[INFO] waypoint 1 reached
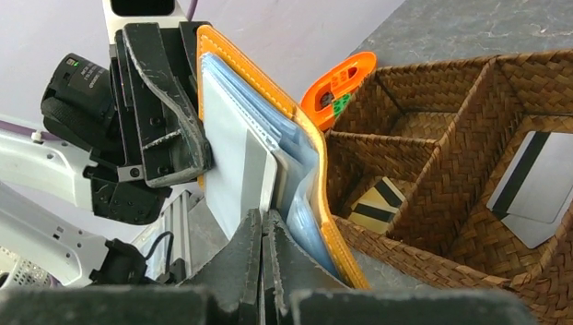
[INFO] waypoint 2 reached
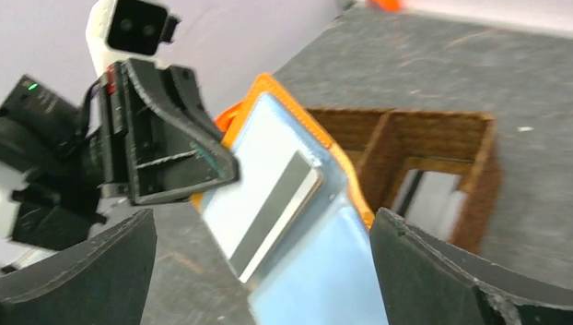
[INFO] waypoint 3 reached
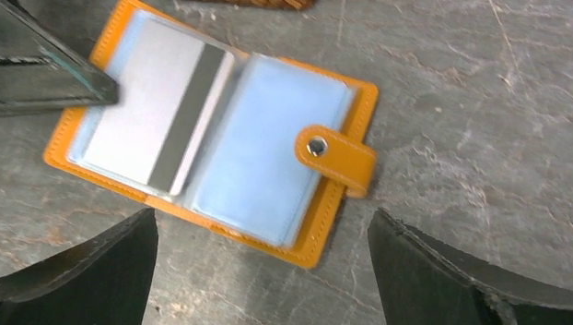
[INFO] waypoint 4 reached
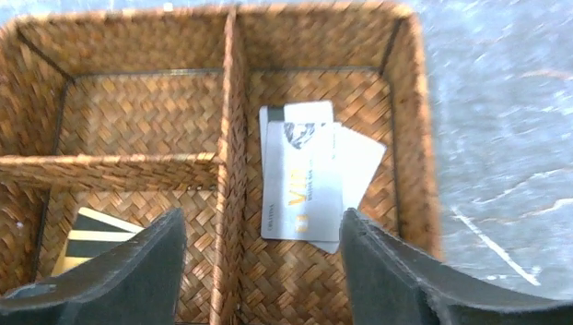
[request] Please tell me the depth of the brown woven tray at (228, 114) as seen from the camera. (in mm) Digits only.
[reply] 225
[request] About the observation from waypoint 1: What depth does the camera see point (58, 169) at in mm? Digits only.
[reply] 351
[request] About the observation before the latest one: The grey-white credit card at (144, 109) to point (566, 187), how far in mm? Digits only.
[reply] 215
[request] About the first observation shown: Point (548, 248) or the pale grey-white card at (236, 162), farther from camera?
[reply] point (548, 248)
